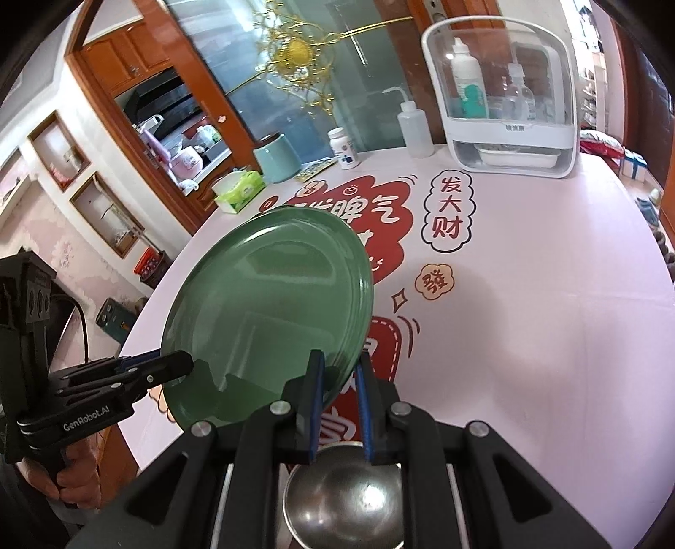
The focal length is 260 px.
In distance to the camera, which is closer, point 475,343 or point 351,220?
point 475,343

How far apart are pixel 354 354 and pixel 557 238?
1.134 feet

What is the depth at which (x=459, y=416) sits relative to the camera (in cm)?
20.4

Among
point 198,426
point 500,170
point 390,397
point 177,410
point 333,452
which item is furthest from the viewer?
point 500,170

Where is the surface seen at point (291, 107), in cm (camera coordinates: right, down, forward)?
(-13.7, -53.0, 60.3)

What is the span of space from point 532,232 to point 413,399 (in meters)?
0.279

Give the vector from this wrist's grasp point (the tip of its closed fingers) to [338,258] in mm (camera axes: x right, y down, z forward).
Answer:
(-1, -55, 21)

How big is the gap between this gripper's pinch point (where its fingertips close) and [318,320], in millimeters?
29

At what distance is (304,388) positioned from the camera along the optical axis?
88mm

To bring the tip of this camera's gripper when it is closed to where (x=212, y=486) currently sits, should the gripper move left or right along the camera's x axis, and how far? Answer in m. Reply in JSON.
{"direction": "left", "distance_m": 0.036}

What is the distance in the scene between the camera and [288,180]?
68.0cm

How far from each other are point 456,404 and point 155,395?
50.3 cm

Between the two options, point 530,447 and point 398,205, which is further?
point 398,205

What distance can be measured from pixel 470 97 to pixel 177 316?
1.673 ft

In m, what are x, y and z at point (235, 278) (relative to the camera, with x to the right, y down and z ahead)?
(-0.082, -0.010, 0.194)

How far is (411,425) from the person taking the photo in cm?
6.7

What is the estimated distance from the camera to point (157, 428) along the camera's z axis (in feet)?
1.074

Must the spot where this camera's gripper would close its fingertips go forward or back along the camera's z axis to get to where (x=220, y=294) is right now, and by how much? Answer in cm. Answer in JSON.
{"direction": "forward", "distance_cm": 6.3}

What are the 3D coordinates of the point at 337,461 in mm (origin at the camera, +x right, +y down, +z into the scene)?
(-1, 139, 176)

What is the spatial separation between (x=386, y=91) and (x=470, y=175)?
0.309m

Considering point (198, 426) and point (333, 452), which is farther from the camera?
point (333, 452)

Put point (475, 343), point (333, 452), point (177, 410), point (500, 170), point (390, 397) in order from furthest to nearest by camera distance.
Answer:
point (500, 170)
point (475, 343)
point (333, 452)
point (177, 410)
point (390, 397)

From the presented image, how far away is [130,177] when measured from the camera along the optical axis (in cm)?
115.4

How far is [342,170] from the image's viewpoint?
58.6 cm

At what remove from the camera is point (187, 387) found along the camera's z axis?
0.154m

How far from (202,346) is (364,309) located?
13.2 centimetres

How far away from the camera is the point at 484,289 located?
0.270 metres
